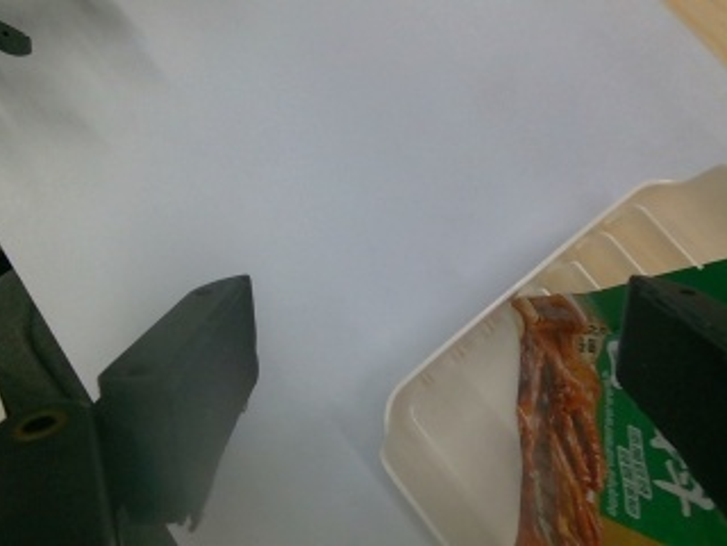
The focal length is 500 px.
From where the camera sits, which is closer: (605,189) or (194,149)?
(605,189)

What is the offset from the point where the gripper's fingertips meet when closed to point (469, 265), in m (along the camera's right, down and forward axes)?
(0.057, -0.012, 0.223)

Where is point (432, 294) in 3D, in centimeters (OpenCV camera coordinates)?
(4.7, 1.5, 33.4)

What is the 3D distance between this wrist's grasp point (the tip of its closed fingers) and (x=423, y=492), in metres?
0.181

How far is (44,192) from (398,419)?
1.020ft

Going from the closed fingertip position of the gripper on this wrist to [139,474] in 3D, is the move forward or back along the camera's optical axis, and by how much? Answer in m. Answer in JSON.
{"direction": "back", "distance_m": 0.044}

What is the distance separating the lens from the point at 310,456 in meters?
0.327

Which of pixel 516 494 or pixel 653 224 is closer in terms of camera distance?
pixel 653 224

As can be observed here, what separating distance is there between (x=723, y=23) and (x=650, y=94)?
0.105 metres

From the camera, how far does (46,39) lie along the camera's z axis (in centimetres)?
40.4

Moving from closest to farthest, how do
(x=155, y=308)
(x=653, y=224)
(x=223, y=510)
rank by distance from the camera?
(x=653, y=224) < (x=223, y=510) < (x=155, y=308)

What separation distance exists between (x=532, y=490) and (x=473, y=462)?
1.57 inches

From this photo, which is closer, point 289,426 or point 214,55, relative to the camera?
point 289,426

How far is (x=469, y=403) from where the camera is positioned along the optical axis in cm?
31.7

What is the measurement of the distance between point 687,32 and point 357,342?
329mm

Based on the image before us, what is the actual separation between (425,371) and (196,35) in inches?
12.14

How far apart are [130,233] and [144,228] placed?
1.1 cm

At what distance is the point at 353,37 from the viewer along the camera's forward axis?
0.372 meters

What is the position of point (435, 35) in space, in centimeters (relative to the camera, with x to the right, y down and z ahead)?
(5.4, -17.8, 36.5)

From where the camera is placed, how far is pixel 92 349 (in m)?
0.359

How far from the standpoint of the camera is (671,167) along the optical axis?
0.330 metres

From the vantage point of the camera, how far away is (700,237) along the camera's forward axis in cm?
28.5

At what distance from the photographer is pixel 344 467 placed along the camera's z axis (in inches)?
12.70

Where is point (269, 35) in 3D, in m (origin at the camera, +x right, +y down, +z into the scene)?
(-0.071, -0.181, 0.381)

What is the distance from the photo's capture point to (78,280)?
368 mm

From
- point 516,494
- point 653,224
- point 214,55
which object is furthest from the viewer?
point 214,55

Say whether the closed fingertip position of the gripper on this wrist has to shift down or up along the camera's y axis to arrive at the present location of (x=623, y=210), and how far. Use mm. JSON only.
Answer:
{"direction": "up", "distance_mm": 43}
